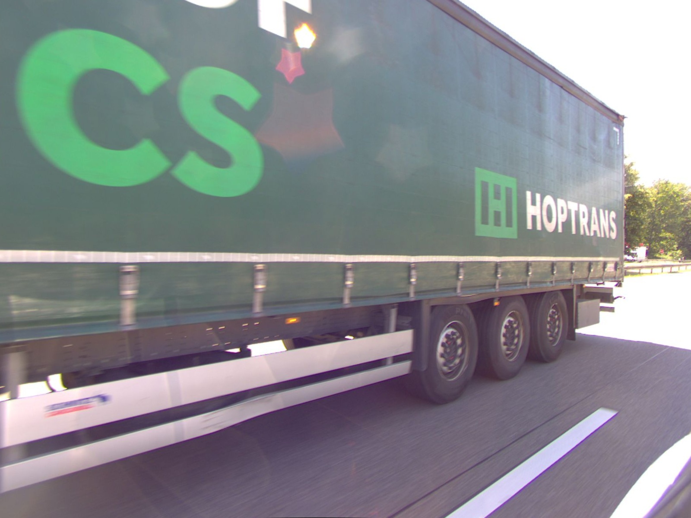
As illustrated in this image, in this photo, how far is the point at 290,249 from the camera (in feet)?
9.01

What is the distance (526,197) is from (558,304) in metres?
1.94

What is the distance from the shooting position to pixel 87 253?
189 centimetres

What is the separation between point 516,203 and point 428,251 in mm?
1887

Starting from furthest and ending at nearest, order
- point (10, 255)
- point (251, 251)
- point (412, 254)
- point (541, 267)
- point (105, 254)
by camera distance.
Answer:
1. point (541, 267)
2. point (412, 254)
3. point (251, 251)
4. point (105, 254)
5. point (10, 255)

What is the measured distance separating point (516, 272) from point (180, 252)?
404 centimetres

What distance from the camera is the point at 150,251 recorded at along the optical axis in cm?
213

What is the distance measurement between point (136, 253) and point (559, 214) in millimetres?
5628

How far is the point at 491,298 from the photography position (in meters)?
5.35

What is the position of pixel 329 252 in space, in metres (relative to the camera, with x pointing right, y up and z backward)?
(-0.11, 0.04, -2.96)

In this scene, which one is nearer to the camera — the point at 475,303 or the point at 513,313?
the point at 513,313

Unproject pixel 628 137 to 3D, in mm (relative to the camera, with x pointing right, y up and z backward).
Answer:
(5183, 2145, -8185)

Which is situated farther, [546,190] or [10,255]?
[546,190]

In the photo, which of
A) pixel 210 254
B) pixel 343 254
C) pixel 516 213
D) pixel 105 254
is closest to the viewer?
pixel 105 254

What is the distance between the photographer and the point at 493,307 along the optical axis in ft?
17.0

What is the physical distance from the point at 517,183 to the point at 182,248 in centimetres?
411

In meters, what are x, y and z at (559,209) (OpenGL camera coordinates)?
(2.89, 0.65, -5.99)

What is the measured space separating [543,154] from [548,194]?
0.51 metres

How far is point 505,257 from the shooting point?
16.4ft

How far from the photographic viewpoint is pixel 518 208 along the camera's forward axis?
16.8 ft

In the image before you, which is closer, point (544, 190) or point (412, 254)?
point (412, 254)

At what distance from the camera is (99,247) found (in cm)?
194

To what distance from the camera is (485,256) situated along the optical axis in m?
4.65
